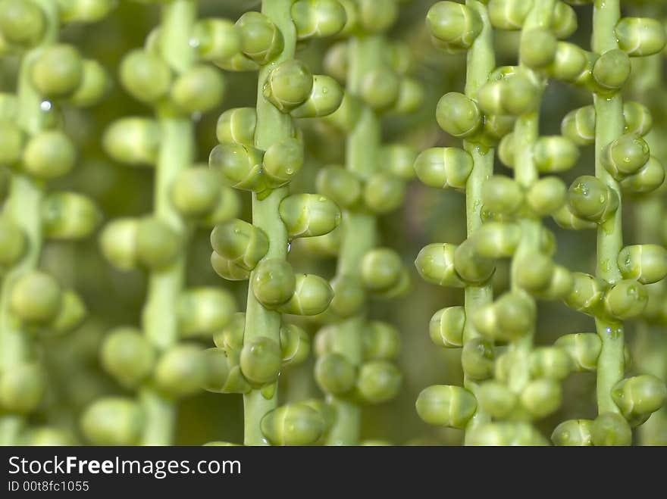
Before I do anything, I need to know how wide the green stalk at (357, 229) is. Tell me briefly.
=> Looks like 0.5 centimeters.
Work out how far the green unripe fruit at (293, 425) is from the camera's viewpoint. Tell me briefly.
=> Roughly 20.2 centimeters.
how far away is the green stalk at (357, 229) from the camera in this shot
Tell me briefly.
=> 24.5 centimeters.
